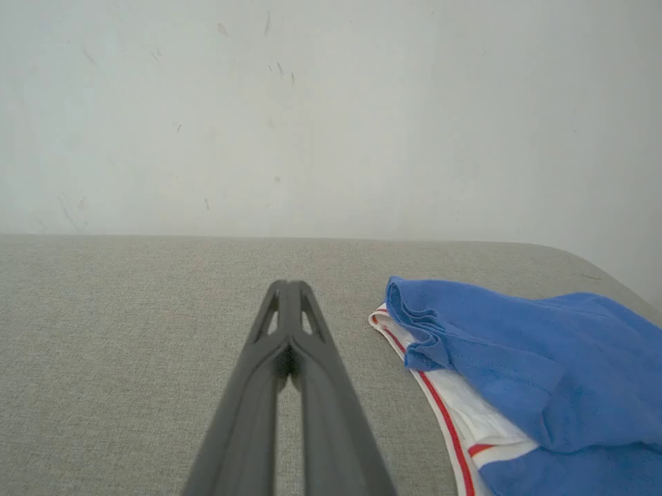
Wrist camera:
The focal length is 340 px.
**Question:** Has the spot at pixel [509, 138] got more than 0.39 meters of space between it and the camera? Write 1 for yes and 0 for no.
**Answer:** 1

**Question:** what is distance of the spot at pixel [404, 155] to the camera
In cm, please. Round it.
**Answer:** 57 centimeters

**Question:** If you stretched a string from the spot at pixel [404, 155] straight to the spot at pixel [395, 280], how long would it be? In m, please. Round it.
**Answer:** 0.33 meters

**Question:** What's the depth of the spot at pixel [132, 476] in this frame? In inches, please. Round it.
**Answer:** 7 inches

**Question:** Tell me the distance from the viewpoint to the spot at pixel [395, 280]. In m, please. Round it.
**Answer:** 0.29 meters

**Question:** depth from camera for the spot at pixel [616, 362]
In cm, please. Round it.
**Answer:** 25 centimeters

